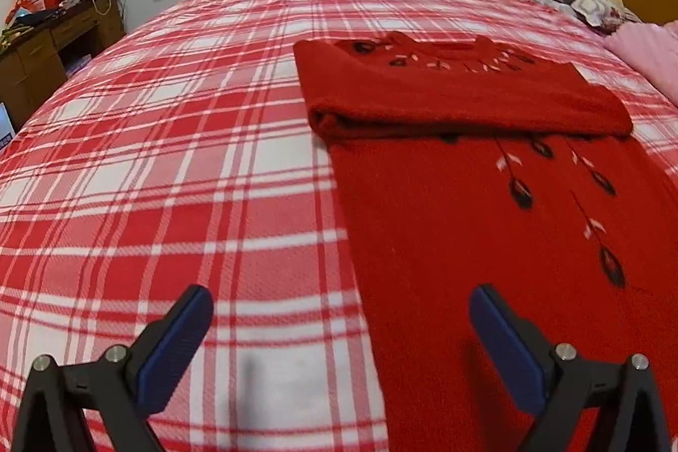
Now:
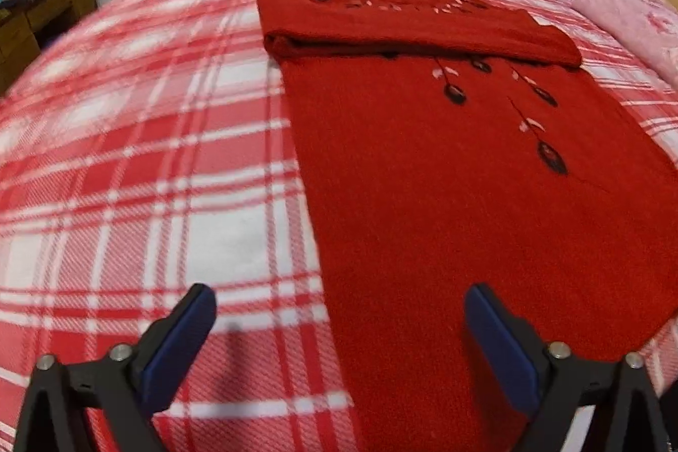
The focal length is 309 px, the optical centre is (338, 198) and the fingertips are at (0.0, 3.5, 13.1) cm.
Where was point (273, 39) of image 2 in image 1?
[321, 116]
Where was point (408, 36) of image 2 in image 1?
[467, 113]
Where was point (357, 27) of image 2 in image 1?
[410, 99]
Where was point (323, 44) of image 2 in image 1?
[377, 124]
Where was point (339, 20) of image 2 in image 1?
[390, 89]
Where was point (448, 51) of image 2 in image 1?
[509, 130]
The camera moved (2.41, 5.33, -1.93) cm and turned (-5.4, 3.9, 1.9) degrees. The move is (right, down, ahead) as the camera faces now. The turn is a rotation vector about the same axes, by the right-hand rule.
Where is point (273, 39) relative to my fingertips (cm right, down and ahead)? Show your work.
In image 1: (321, 116)
Lens distortion: too large to triangulate
Estimated depth ≈ 23.3 cm
Right of the camera ≈ -5.5 cm
Down from the camera ≈ -13.5 cm
Offset = (right, down, depth) - fingertips = (-5.5, -13.5, 23.3) - (0.0, 3.5, 13.1) = (-5.5, -17.0, 10.2) cm
Is that point where the fingertips would close? no
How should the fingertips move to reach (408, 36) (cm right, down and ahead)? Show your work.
In image 1: (467, 113)
Lens distortion: too large to triangulate
Estimated depth ≈ 24.6 cm
Right of the camera ≈ 6.3 cm
Down from the camera ≈ -14.6 cm
Offset = (right, down, depth) - fingertips = (6.3, -14.6, 24.6) - (0.0, 3.5, 13.1) = (6.3, -18.1, 11.5) cm
Is that point where the fingertips would close? no
